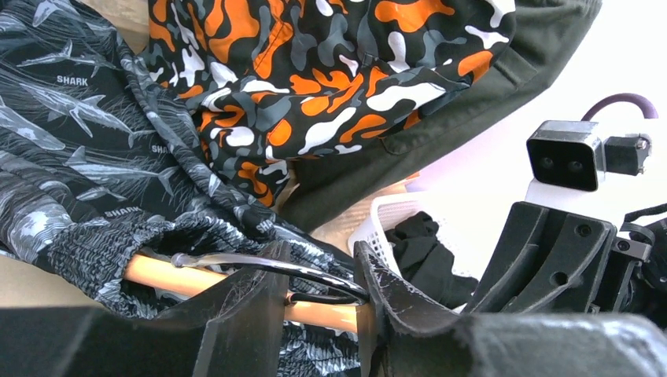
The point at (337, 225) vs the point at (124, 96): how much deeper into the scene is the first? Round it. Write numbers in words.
Twenty-five centimetres

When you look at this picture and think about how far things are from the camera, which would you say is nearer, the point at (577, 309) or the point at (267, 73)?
The point at (577, 309)

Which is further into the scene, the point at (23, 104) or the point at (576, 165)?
The point at (23, 104)

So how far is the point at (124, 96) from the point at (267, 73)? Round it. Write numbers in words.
Sixteen centimetres

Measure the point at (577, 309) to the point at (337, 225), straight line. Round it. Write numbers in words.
Forty-four centimetres

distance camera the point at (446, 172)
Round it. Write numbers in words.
Eighty-three centimetres

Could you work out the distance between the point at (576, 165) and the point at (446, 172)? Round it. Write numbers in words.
Sixty-three centimetres

